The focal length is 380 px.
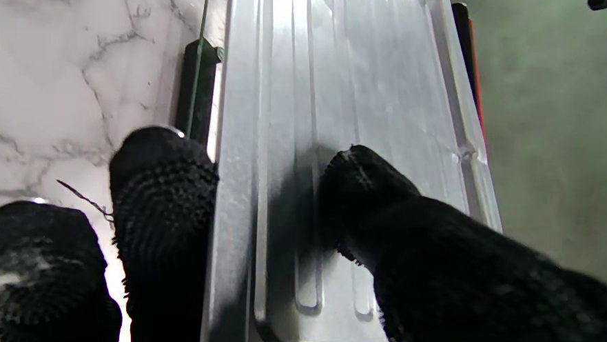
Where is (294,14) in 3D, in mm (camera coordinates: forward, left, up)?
(139, 4, 56)

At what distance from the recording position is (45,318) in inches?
2.35

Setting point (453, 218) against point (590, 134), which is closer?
point (453, 218)

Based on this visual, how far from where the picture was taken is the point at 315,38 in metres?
0.15

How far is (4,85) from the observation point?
0.17 metres

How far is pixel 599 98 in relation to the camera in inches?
27.24

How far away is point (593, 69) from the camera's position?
713mm

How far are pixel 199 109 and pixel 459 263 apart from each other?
230 mm

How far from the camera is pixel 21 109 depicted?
173 mm

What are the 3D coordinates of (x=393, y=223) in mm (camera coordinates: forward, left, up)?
(78, -18, -11)

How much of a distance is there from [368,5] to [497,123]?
629 mm

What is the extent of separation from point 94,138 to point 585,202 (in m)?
0.71

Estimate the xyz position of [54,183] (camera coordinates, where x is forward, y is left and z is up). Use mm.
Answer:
(185, 130, -6)

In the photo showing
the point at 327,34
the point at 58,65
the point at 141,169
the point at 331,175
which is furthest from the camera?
the point at 58,65

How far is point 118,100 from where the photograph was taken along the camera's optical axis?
0.23 metres

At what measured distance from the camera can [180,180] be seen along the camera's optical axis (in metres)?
0.07

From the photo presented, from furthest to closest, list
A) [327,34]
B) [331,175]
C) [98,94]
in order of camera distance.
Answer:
[98,94]
[327,34]
[331,175]

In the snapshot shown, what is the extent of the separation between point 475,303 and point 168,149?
61mm

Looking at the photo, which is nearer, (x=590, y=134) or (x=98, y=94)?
(x=98, y=94)

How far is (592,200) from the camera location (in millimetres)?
633

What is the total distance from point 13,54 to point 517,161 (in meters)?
0.74

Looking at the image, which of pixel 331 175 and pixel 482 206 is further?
pixel 482 206

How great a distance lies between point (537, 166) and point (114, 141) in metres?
0.69
